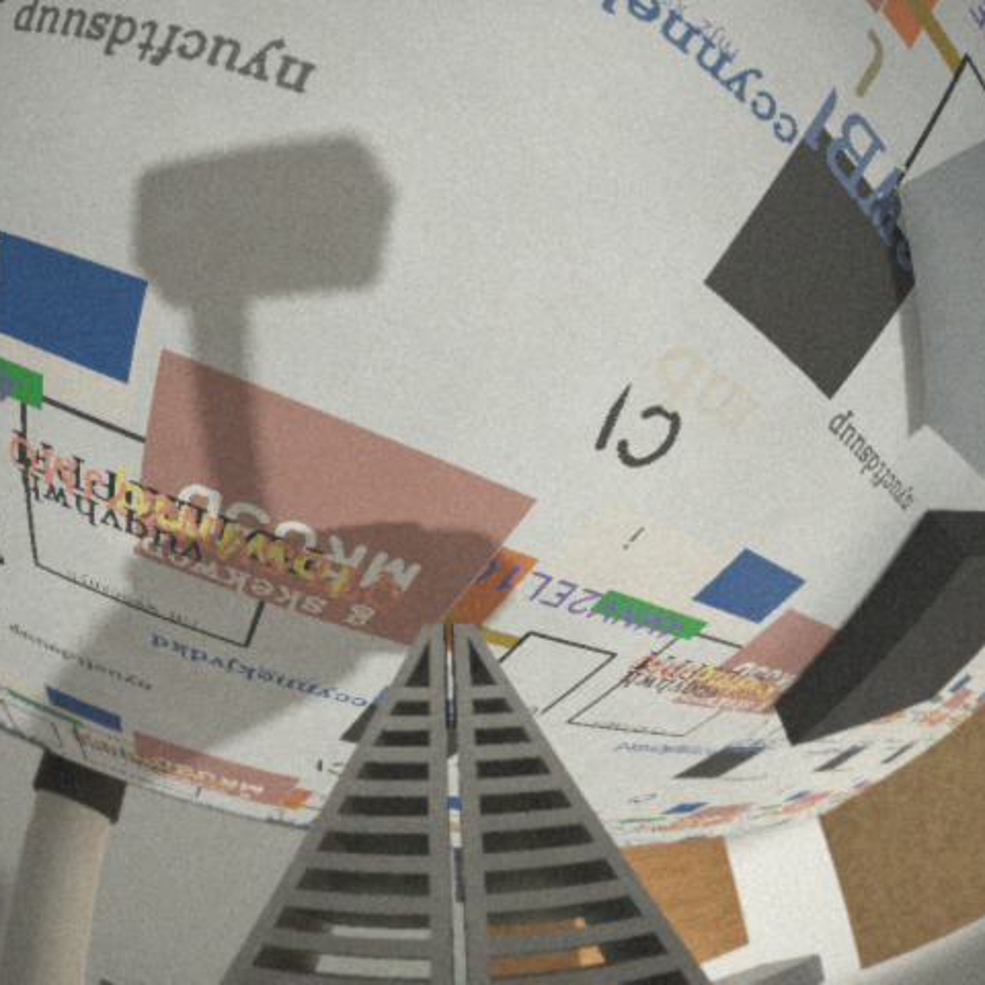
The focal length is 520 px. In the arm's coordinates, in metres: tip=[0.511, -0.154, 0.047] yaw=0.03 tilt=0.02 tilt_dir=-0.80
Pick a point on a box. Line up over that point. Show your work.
Box: at (973, 300)
Going straight down, the gripper lands at: (442, 514)
Offset right in the image ≈ 0.133 m
Offset up in the image ≈ 0.082 m
Image right, in the arm's axes = (cos(yaw), sin(yaw)) = (cos(0.03), sin(0.03)) = (1.000, 0.030)
Image up, in the arm's axes = (-sin(yaw), cos(yaw)) = (-0.030, 1.000)
Move = offset right · image right + offset up · image up = 0.133 · (1.000, 0.030) + 0.082 · (-0.030, 1.000) = (0.131, 0.086) m
New position = tip + move = (0.511, -0.154) + (0.131, 0.086) = (0.642, -0.068) m
Length of the move = √(0.131² + 0.086²) = 0.157 m
Lined up to begin with (within 0.02 m)? 0.157 ≥ 0.02, so no
